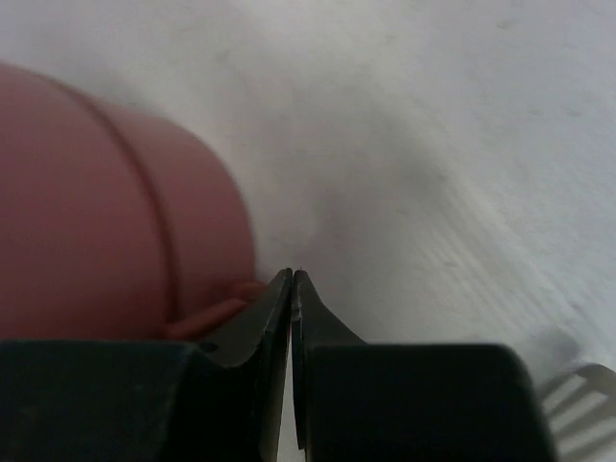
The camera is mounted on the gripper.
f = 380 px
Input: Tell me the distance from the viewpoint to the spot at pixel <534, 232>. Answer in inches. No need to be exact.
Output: About 6 in.
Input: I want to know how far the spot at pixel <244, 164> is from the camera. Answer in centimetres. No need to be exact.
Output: It's roughly 17 cm from the lens.
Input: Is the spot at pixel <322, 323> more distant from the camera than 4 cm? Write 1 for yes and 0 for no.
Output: 1
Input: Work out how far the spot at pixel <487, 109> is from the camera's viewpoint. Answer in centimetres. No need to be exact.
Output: It's 15 cm away.
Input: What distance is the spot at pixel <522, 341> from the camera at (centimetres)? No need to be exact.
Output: 15 cm.
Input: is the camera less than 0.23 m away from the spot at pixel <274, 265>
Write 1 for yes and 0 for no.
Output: 1
